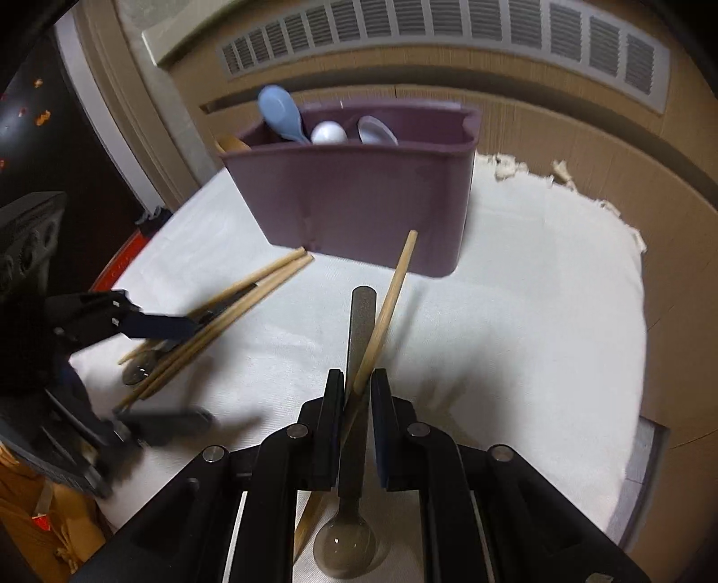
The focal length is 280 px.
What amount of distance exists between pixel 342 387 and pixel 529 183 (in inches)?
10.77

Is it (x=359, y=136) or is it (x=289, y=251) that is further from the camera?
(x=289, y=251)

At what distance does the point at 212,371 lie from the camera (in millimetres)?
182

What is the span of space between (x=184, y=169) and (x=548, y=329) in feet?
2.30

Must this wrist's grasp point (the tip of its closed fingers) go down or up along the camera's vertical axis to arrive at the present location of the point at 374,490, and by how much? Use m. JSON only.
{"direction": "down", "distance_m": 0.064}

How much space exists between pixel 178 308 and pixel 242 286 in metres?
0.08

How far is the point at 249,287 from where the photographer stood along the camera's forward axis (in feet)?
0.72

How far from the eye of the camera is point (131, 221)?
128.8 centimetres

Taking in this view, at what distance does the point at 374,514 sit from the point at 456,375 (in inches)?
3.66

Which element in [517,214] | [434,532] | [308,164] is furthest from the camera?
[517,214]

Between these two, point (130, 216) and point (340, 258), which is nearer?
point (340, 258)

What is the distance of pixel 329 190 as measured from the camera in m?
0.17

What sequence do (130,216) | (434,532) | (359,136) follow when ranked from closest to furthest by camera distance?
(434,532) < (359,136) < (130,216)

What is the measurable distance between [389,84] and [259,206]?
0.21 m

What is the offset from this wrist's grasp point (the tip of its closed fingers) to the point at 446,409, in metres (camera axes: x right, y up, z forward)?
(0.049, -0.023, 0.014)

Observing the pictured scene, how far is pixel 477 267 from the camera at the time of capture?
0.630 feet

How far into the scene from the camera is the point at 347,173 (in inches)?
5.83

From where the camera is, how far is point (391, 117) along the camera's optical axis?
0.17m

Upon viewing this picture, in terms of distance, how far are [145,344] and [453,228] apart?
279mm

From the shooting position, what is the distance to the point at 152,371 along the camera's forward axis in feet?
0.62

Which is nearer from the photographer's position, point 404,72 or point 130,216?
point 404,72

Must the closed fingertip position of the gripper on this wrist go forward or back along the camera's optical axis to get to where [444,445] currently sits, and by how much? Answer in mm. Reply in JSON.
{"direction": "back", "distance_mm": 60}

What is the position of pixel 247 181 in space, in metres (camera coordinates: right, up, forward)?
(-0.084, 0.094, 0.185)

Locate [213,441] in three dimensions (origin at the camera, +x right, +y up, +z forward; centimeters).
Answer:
(-9.7, -9.3, 15.2)

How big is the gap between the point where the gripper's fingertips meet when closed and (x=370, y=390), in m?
0.02

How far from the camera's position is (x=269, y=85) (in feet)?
1.01

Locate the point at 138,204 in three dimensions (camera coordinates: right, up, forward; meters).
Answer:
(-1.414, 0.645, 1.289)
